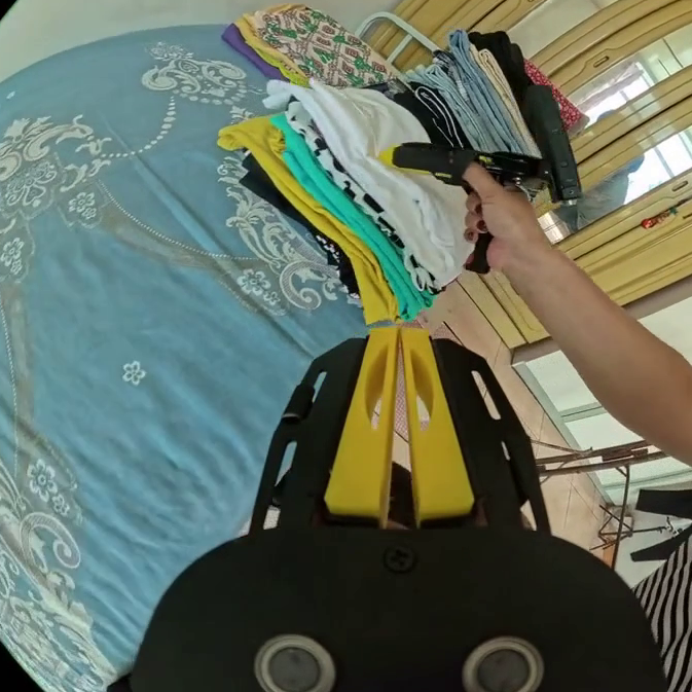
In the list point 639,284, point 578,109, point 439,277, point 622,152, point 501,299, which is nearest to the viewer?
point 439,277

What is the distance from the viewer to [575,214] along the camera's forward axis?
4.269ft

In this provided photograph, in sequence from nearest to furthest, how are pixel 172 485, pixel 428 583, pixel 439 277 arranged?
pixel 428 583 < pixel 172 485 < pixel 439 277

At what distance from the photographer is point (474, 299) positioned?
2330 mm

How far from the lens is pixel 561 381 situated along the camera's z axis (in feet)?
6.709

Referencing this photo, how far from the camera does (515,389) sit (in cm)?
221.5

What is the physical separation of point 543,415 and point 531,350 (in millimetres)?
708

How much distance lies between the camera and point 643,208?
93.3 cm

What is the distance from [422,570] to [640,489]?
4.323m

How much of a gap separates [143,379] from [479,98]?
97.5cm

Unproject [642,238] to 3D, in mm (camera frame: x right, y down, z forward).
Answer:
(1711, -651, 1023)

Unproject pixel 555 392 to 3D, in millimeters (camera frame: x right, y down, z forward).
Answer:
(1895, 441, 2152)

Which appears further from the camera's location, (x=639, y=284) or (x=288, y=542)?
(x=639, y=284)

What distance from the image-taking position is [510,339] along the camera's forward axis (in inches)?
93.23

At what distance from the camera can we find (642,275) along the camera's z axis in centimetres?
114.9

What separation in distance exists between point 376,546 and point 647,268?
218.7 cm

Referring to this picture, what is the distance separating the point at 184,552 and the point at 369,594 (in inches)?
15.11

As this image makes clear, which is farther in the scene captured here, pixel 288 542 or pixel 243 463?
pixel 243 463

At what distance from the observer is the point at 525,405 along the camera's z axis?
219.5cm

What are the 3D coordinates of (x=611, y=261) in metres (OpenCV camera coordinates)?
(1.647, -0.541, 1.258)

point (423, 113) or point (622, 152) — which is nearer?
point (423, 113)

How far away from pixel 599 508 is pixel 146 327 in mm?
4741

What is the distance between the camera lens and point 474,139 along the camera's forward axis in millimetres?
650
